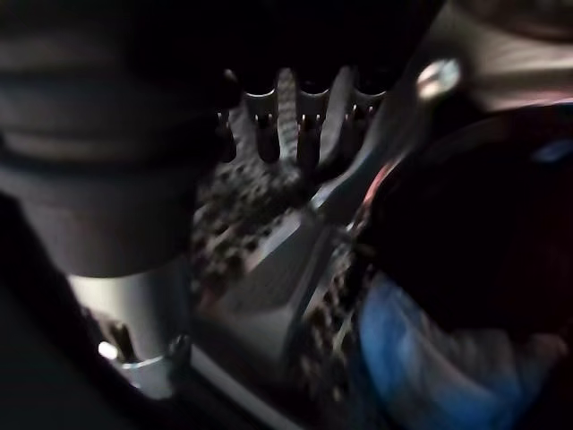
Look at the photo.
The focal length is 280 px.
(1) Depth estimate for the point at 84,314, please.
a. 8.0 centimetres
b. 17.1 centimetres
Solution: a.
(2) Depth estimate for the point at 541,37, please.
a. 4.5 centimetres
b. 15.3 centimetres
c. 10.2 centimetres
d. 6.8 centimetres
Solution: b.
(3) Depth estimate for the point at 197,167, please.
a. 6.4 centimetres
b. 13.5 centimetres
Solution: a.
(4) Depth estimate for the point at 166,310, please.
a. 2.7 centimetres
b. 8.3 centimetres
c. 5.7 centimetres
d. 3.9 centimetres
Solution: b.
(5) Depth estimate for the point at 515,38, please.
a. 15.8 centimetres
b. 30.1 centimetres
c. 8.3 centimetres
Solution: a.
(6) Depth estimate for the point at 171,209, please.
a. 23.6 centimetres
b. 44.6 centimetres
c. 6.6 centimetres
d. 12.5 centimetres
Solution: c.
